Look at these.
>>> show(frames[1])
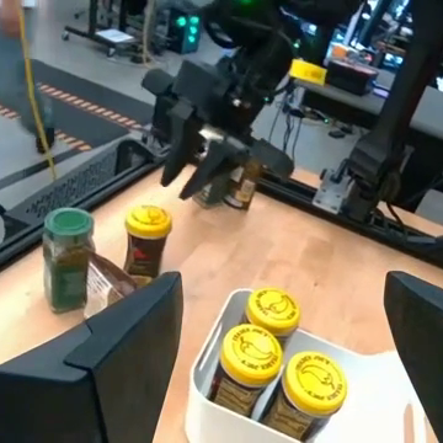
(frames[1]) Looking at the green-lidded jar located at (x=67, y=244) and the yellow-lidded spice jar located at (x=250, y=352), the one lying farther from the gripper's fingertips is the green-lidded jar.
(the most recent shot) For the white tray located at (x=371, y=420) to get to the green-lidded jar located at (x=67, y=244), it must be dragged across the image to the left.
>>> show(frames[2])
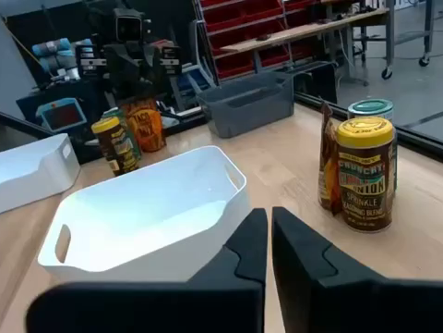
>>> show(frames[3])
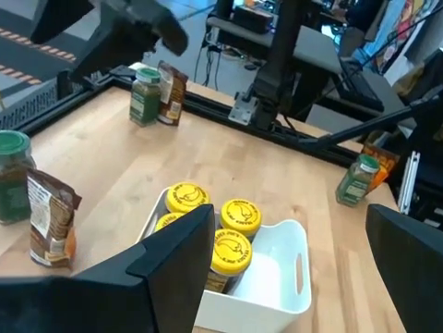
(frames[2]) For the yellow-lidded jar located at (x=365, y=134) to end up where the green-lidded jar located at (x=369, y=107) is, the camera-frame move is 27 millimeters right, 34 millimeters up and 53 millimeters forward.
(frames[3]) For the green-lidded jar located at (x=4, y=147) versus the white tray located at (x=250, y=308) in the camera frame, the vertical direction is up.
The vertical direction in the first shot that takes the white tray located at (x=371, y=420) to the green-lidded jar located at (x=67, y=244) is up.
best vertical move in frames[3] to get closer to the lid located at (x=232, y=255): down
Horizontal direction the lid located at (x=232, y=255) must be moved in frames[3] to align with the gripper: right.
